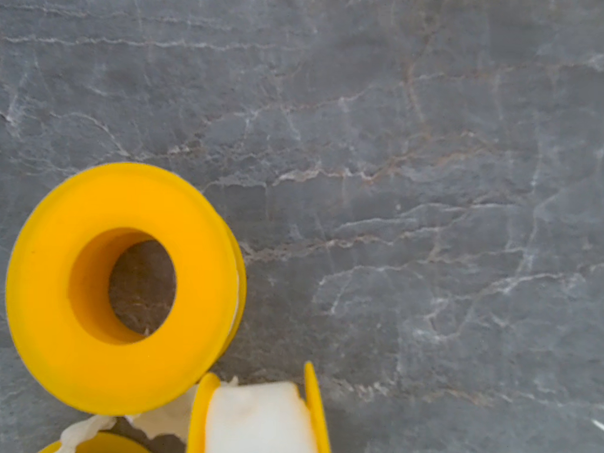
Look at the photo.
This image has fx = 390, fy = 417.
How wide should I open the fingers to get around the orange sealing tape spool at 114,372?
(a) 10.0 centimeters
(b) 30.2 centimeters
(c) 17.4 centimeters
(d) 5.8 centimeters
(d)
